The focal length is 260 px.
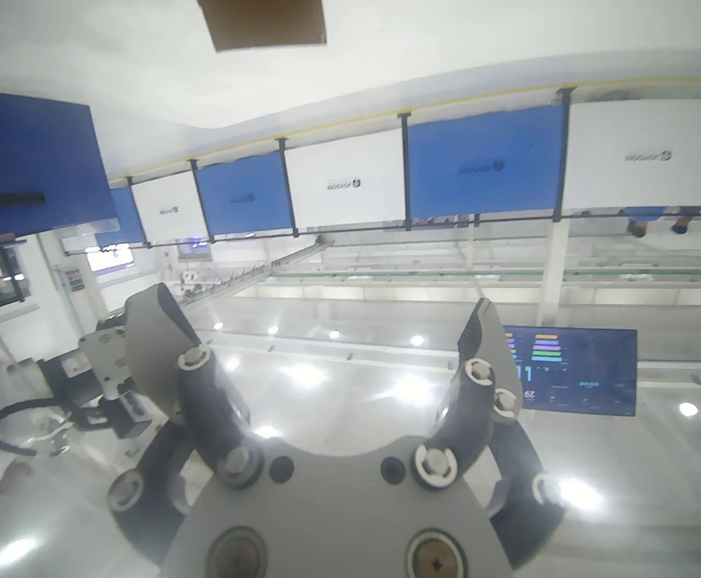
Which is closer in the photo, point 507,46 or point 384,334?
point 507,46

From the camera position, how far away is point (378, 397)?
4.933 meters

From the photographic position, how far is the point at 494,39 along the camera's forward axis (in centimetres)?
35.0

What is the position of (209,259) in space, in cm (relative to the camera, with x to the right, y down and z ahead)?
(-345.4, -76.6, 685.2)

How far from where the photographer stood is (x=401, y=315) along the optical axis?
19.672ft

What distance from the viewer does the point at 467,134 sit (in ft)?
8.589

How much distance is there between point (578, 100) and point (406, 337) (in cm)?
429.3

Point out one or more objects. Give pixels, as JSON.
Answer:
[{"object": "brown carton panel", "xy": [262, 23]}]

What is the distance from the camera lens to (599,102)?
2.210 m

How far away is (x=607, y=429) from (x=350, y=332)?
179.13 inches

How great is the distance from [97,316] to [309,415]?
5.053 m

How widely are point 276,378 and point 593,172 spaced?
5.878 meters

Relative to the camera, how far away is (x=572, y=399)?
287.5cm

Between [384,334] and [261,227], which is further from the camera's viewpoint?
[384,334]

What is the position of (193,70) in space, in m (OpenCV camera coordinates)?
(-0.217, -0.321, 0.364)

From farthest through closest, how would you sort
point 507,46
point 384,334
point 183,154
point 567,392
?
point 384,334
point 183,154
point 567,392
point 507,46

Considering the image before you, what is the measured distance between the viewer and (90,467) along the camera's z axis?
4.935 metres

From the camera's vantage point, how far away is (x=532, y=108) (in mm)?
2415
